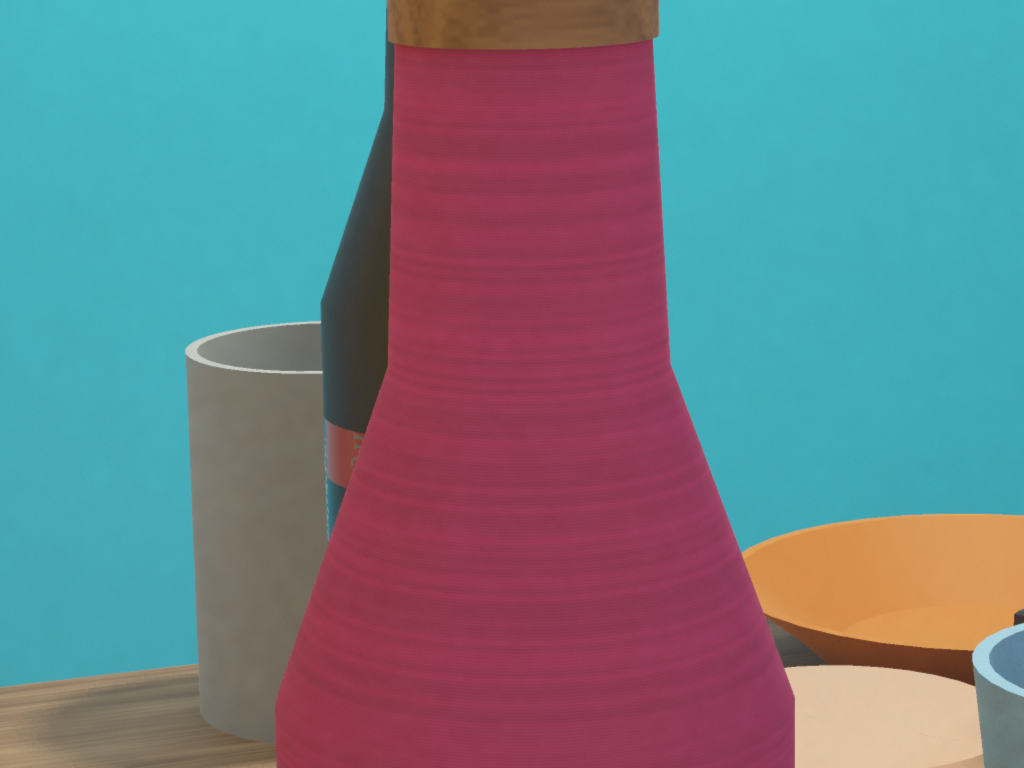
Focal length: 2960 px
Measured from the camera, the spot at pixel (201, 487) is 76.2 cm away.
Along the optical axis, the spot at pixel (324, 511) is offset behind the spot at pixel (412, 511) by 42.2 cm.
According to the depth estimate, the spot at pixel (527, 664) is 31.5 cm from the camera.
